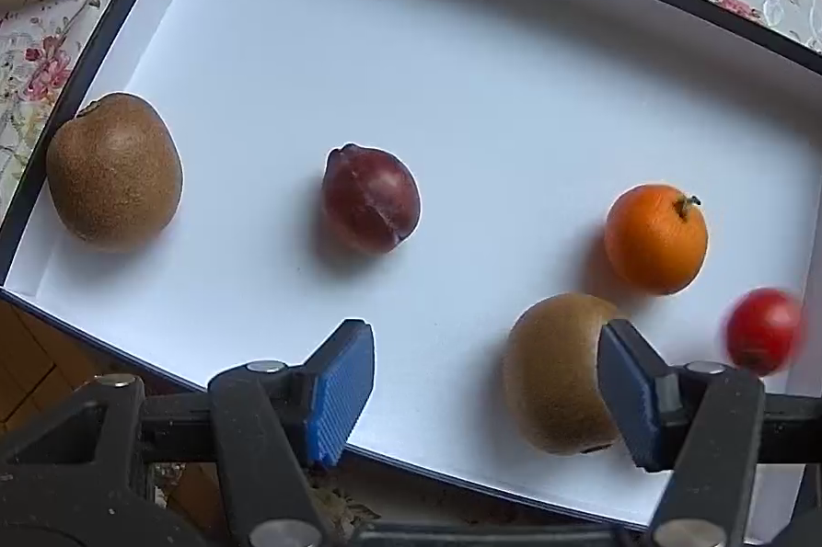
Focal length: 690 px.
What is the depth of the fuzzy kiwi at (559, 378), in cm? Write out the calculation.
True size ≈ 5.8 cm
Endpoints: (559, 454), (560, 294)
Size in the image = √((560 - 559)² + (454 - 294)²) = 160 px
Distance from the camera = focal length × true size / size in the image = 690 × 5.8 / 160 = 25.0 cm
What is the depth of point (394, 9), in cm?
29.7
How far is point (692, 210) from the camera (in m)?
0.262
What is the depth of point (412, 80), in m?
0.289
